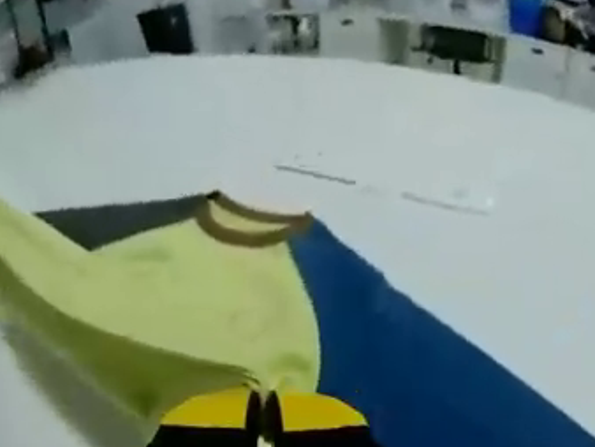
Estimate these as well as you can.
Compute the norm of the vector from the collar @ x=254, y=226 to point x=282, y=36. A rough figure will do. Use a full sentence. The 3D distance between the collar @ x=254, y=226 and point x=282, y=36 comes to 123 inches.
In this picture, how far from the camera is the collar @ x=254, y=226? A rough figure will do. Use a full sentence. Seen from the camera, the collar @ x=254, y=226 lies at a depth of 16 inches.
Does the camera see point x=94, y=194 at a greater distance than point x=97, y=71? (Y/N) N
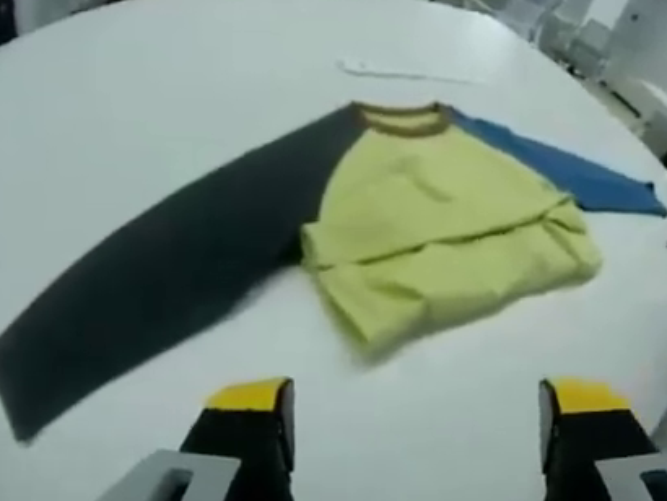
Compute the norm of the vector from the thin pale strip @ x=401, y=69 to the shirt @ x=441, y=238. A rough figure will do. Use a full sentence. The 3D distance between the thin pale strip @ x=401, y=69 and the shirt @ x=441, y=238 comes to 14 inches.
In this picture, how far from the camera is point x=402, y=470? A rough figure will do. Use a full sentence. Seen from the camera, point x=402, y=470 lies at a depth of 7 inches.
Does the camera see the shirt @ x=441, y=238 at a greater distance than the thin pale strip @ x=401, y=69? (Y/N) N
